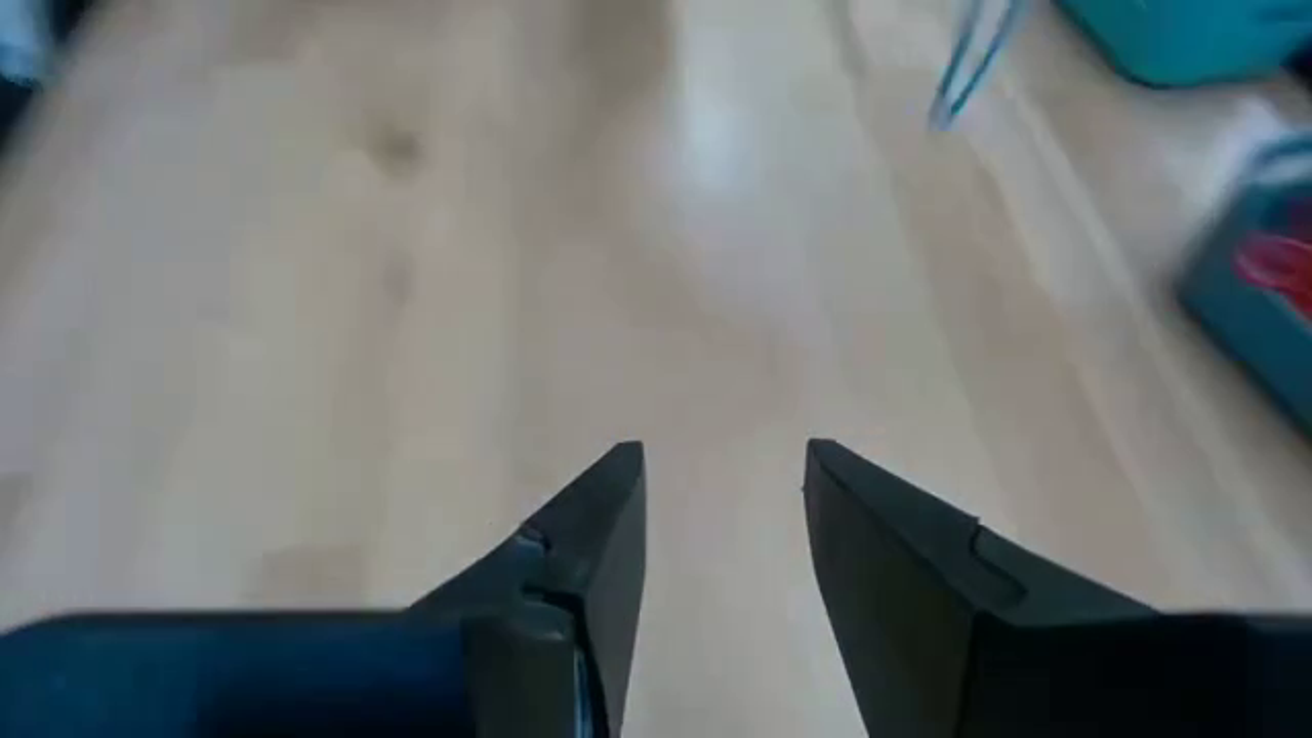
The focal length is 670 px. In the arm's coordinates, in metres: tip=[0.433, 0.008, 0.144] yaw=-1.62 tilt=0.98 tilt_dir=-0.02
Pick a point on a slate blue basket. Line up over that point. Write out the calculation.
Slate blue basket: pixel (1255, 320)
Where the gripper would land: (708, 669)
Gap right in the picture ≈ 0.218 m
Gap up in the picture ≈ 0.117 m
Picture right, in the arm's axes = (cos(yaw), sin(yaw)) = (cos(-1.62), sin(-1.62)) = (-0.049, -0.999)
Picture up, in the arm's axes = (-sin(yaw), cos(yaw)) = (0.999, -0.049)
Move = gap right · picture right + gap up · picture up = 0.218 · (-0.049, -0.999) + 0.117 · (0.999, -0.049) = (0.106, -0.224) m
Target = tip + move = (0.433, 0.008) + (0.106, -0.224) = (0.539, -0.216) m
Length of the move = √(0.106² + (-0.224)²) = 0.248 m
Lined up already (within 0.02 m)? 0.248 ≥ 0.02, so no
